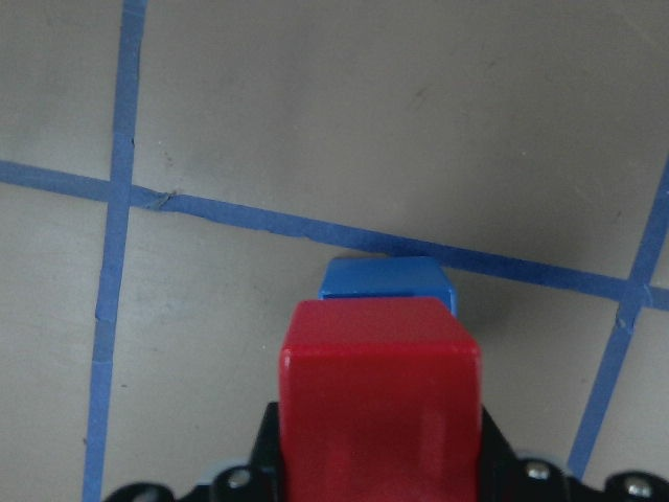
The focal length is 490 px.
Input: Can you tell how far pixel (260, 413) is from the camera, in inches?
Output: ~9.4 in.
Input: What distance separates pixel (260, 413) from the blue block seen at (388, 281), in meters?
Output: ~0.106 m.
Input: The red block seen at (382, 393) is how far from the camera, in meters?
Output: ~0.119 m.
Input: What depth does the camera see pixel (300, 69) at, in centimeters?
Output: ~20.5 cm.
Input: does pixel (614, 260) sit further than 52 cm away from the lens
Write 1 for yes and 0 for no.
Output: 0
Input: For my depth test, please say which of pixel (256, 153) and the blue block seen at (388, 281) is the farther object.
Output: Pixel (256, 153).
